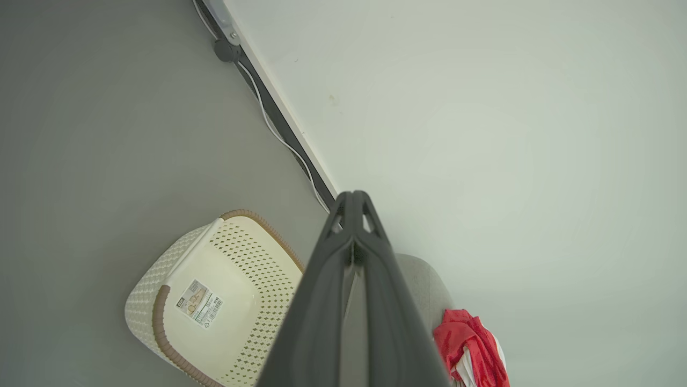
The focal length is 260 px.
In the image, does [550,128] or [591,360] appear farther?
[591,360]

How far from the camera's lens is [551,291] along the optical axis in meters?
0.814

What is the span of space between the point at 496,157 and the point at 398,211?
0.996 ft

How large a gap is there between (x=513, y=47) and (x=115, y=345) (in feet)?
2.592

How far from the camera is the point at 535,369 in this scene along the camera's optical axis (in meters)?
1.115

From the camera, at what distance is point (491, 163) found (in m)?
0.622

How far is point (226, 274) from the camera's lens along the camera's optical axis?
49.1 cm

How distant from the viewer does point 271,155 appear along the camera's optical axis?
26.28 inches

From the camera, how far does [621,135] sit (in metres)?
0.497

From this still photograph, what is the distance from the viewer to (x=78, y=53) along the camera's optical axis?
35.6cm

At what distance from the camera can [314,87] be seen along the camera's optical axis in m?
0.620

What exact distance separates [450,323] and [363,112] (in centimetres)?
50.8

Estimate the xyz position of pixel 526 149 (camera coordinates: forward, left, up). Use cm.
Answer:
(57.8, -41.2, 8.2)

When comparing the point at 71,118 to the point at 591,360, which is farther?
the point at 591,360

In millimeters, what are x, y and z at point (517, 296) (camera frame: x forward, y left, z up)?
(885, -605, -384)

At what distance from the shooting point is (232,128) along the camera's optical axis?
0.579 meters

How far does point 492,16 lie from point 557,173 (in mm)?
383

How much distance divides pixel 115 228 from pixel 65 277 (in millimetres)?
81

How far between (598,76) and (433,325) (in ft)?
1.908

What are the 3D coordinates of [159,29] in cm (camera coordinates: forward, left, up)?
(47.3, 34.4, 29.5)

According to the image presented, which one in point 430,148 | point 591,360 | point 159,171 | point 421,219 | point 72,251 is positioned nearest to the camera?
point 72,251

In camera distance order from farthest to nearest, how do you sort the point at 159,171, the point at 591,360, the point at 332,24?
the point at 591,360
the point at 332,24
the point at 159,171
